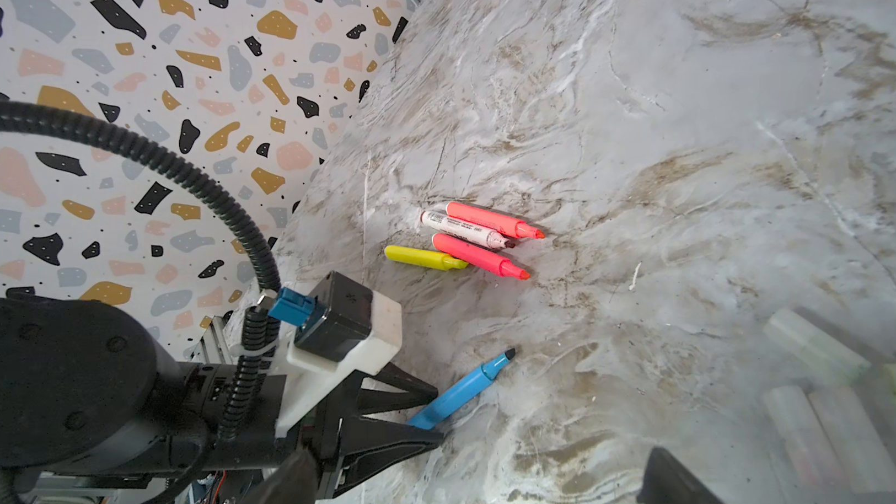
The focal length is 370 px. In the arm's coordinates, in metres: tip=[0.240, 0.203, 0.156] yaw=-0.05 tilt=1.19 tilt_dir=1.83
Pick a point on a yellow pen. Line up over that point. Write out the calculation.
Yellow pen: pixel (419, 258)
Going straight down, the gripper lands at: (643, 501)
Offset right in the image ≈ -0.161 m
Offset up in the image ≈ 0.198 m
Image right, in the arm's axes = (cos(yaw), sin(yaw)) = (cos(-0.05), sin(-0.05)) = (0.999, -0.050)
Image up, in the arm's axes = (-sin(yaw), cos(yaw)) = (0.050, 0.999)
Move = offset right × image right + offset up × image up = -0.161 × (0.999, -0.050) + 0.198 × (0.050, 0.999) = (-0.151, 0.206) m
Target = tip + move = (0.240, 0.203) + (-0.151, 0.206) = (0.089, 0.409) m
Distance to move = √((-0.151)² + 0.206²) = 0.255 m
Lined up before moving (within 0.02 m)? 0.255 ≥ 0.02, so no
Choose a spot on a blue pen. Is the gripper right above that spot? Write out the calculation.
Blue pen: pixel (462, 387)
Going straight down, the gripper lands at: (643, 501)
Offset right in the image ≈ -0.108 m
Offset up in the image ≈ 0.070 m
Image right, in the arm's axes = (cos(yaw), sin(yaw)) = (cos(-0.05), sin(-0.05)) = (0.999, -0.050)
Image up, in the arm's axes = (-sin(yaw), cos(yaw)) = (0.050, 0.999)
Move = offset right × image right + offset up × image up = -0.108 × (0.999, -0.050) + 0.070 × (0.050, 0.999) = (-0.104, 0.075) m
Target = tip + move = (0.240, 0.203) + (-0.104, 0.075) = (0.136, 0.278) m
Distance to move = √((-0.104)² + 0.075²) = 0.128 m
Lined up (within 0.02 m)? 0.128 ≥ 0.02, so no
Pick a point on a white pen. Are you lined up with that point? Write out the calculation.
White pen: pixel (462, 228)
Going straight down, the gripper lands at: (643, 501)
Offset right in the image ≈ -0.105 m
Offset up in the image ≈ 0.204 m
Image right, in the arm's axes = (cos(yaw), sin(yaw)) = (cos(-0.05), sin(-0.05)) = (0.999, -0.050)
Image up, in the arm's axes = (-sin(yaw), cos(yaw)) = (0.050, 0.999)
Move = offset right × image right + offset up × image up = -0.105 × (0.999, -0.050) + 0.204 × (0.050, 0.999) = (-0.095, 0.209) m
Target = tip + move = (0.240, 0.203) + (-0.095, 0.209) = (0.145, 0.412) m
Distance to move = √((-0.095)² + 0.209²) = 0.230 m
Lined up (within 0.02 m)? 0.230 ≥ 0.02, so no
